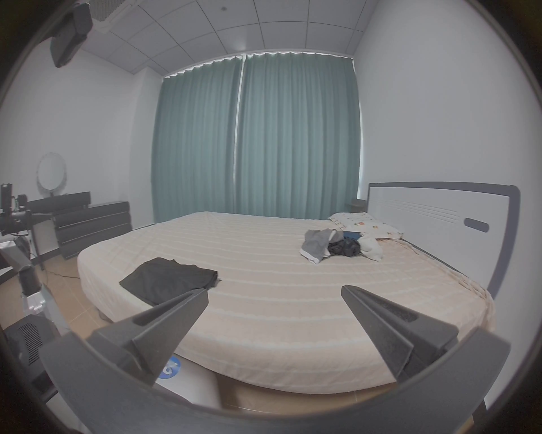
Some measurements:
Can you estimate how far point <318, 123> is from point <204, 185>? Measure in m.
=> approx. 1.83 m
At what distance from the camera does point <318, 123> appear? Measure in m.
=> approx. 1.69 m
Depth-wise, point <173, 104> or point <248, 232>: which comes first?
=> point <248, 232>
